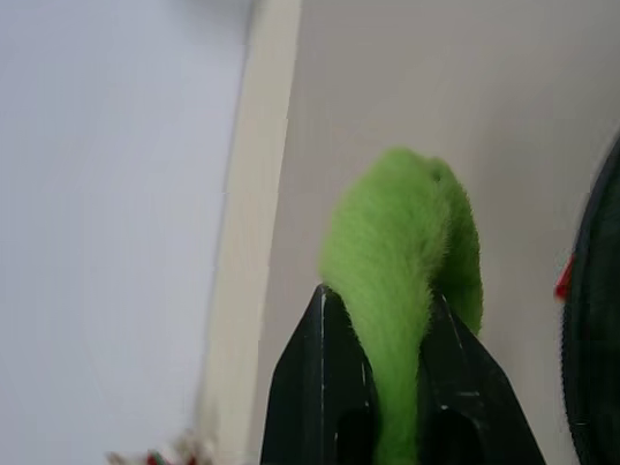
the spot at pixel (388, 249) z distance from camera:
7.3 cm
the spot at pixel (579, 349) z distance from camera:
12.8 cm
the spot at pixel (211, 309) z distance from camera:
60.6 cm
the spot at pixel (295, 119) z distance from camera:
44.3 cm
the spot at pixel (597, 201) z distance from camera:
13.4 cm
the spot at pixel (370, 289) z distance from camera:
7.0 cm
